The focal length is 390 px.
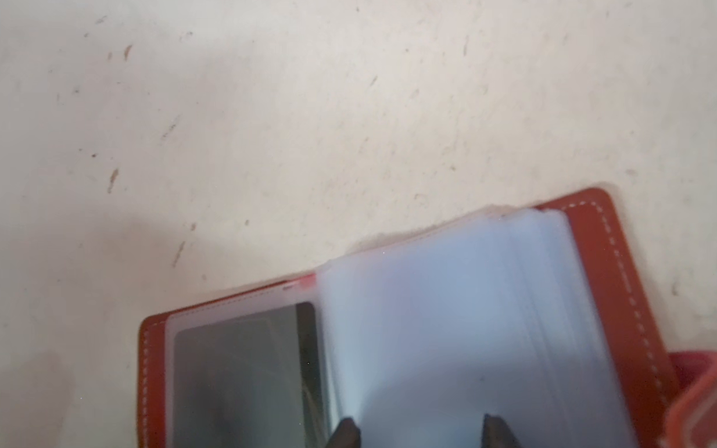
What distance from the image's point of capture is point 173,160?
176 mm

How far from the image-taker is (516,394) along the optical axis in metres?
0.092

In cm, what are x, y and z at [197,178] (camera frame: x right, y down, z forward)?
(-6.2, -1.7, 16.7)

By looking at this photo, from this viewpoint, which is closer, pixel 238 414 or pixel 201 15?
pixel 238 414

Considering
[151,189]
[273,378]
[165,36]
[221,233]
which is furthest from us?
[165,36]

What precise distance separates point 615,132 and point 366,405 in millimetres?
99

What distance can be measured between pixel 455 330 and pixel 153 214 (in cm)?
13.3

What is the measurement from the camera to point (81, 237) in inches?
7.49

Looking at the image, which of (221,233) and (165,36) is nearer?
(221,233)

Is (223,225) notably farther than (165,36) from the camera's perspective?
No

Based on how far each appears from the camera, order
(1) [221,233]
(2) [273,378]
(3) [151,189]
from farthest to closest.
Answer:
(3) [151,189] > (1) [221,233] > (2) [273,378]

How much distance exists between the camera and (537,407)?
9.0 cm

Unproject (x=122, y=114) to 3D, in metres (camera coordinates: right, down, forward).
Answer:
(-0.107, -0.048, 0.198)

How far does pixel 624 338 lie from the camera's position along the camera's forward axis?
0.281 feet

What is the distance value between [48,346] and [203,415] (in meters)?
0.094

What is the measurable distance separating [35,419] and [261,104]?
0.487ft

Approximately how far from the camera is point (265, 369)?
127 millimetres

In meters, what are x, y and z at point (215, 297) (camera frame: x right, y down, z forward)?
(-0.050, 0.024, 0.150)

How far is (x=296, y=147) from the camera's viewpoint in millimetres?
148

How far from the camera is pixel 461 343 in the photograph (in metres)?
0.101

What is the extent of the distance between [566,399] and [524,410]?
10 mm

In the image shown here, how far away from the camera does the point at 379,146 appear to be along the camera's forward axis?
13.2 centimetres

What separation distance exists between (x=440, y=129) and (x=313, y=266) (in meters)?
0.059
